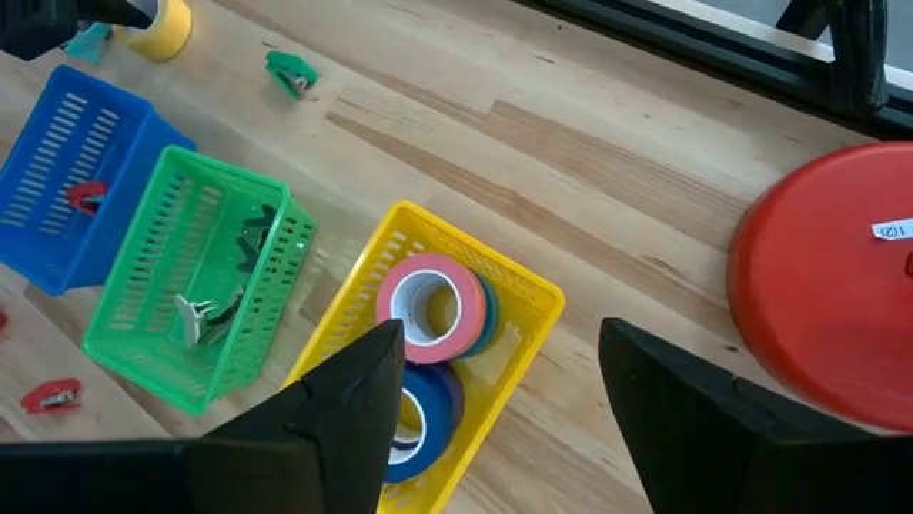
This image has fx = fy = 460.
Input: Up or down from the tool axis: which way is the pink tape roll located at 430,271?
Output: Down.
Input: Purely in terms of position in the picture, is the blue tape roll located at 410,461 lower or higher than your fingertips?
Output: Lower.
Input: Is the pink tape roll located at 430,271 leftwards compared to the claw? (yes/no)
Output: Yes.
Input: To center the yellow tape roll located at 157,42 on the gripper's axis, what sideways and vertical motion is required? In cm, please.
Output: 27.7 cm left / 9.1 cm up.
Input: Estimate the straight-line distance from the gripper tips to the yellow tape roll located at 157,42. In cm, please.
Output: About 44.7 cm.
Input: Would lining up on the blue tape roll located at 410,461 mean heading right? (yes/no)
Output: No.
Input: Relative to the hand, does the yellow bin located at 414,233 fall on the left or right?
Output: Left.
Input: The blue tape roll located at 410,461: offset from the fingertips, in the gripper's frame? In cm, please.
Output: 4.0 cm left / 13.3 cm down / 9.7 cm forward.
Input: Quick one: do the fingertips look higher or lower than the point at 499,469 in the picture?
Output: Higher.
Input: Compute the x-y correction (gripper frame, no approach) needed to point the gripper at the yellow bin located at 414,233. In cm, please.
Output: 4.3 cm left / 3.2 cm down.
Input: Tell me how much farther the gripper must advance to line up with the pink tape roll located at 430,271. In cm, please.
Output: About 14.5 cm.
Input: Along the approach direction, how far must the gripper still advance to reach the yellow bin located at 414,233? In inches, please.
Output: About 7.2 in.
